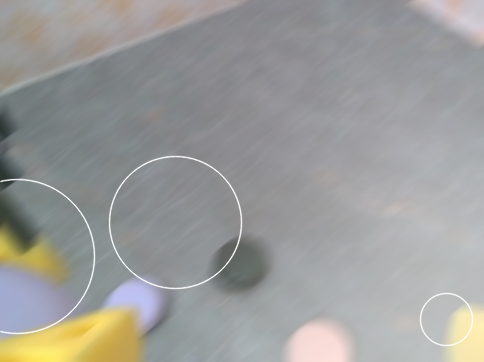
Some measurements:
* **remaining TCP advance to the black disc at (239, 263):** 8.9 in
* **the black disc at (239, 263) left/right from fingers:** 1.9 in left
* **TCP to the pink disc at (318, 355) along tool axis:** 6.1 in
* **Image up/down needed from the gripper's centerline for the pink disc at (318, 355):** down
